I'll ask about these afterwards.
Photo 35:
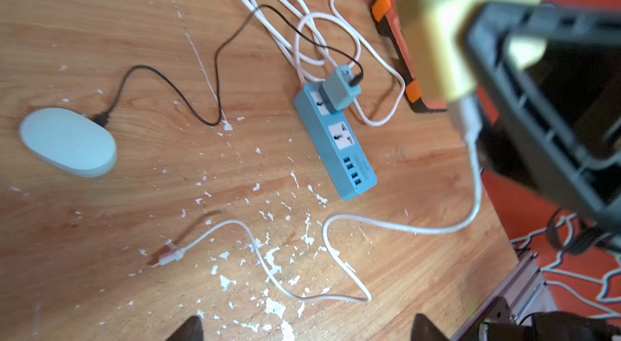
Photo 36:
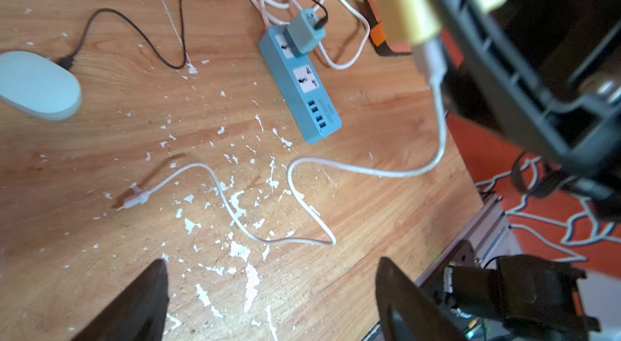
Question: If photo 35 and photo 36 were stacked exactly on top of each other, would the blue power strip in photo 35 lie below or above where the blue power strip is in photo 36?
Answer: below

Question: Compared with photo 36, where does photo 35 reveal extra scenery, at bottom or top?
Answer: top

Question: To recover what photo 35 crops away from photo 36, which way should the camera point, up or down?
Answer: down

